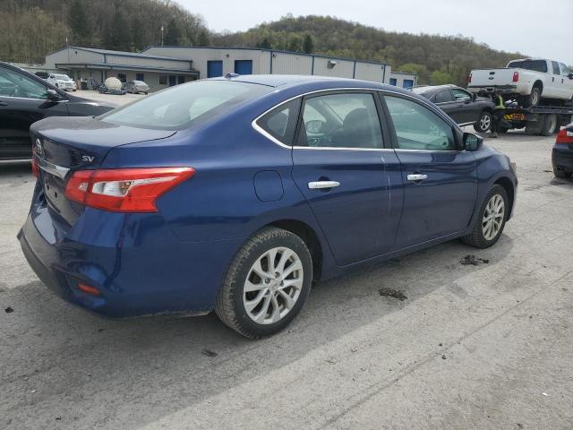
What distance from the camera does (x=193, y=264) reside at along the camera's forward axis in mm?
2646

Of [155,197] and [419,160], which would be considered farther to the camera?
[419,160]

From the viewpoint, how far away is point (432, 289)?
404 centimetres

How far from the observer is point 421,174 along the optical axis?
390 centimetres

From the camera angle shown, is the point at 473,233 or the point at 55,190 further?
the point at 473,233

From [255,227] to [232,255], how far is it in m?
0.21

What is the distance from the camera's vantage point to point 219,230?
8.81ft

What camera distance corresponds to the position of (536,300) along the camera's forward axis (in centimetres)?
393

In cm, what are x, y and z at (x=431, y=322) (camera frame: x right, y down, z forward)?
(102, 76, 347)

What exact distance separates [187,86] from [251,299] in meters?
1.81

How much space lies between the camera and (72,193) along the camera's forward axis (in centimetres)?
260

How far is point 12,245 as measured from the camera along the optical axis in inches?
177

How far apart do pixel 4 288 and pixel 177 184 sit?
1.98 meters

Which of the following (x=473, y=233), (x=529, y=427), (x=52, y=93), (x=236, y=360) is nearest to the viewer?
(x=529, y=427)

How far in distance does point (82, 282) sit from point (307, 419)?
1309mm

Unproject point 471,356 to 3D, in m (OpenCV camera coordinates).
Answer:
(1.15, 0.87, 3.08)

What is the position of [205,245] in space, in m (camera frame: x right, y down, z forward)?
(-0.43, 0.17, 2.65)

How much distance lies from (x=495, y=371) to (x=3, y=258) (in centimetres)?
388

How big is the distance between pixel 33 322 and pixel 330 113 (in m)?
2.39

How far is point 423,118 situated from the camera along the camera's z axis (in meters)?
4.16

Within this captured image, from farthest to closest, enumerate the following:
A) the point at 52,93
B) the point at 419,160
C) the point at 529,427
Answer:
the point at 52,93
the point at 419,160
the point at 529,427

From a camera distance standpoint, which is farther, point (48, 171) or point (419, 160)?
point (419, 160)

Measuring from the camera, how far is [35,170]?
10.8 ft
